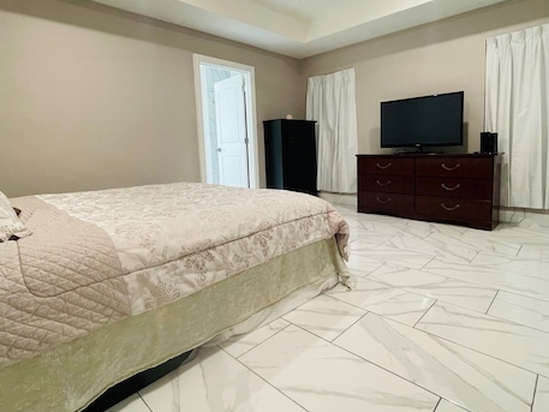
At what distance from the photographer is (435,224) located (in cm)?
331

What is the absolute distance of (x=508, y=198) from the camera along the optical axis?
3.12 m

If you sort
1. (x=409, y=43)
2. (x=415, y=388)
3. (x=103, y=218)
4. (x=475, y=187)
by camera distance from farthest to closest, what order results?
(x=409, y=43) → (x=475, y=187) → (x=103, y=218) → (x=415, y=388)

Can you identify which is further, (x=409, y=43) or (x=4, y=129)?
(x=409, y=43)

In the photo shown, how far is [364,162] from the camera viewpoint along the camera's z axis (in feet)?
12.4

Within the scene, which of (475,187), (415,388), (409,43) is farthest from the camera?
(409,43)

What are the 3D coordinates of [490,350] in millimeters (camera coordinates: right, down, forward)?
(955, 624, 1353)

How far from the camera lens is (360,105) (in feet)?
13.6

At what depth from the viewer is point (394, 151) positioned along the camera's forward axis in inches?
157

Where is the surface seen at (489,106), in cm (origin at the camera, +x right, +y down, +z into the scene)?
(235, -110, 307)

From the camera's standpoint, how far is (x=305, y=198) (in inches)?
71.8

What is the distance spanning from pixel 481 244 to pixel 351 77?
278 centimetres

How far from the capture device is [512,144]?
3.00 metres

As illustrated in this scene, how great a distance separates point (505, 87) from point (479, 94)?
24 cm

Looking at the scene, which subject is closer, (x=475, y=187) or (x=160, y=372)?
(x=160, y=372)

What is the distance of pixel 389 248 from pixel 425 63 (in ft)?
7.99

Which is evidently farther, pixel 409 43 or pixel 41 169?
pixel 409 43

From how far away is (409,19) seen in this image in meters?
3.25

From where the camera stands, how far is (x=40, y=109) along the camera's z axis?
2588 millimetres

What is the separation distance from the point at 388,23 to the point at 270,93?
72.0 inches

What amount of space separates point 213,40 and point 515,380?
406cm

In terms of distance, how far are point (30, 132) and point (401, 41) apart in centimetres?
414

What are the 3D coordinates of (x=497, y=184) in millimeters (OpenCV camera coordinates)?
(2378, -245, 3079)
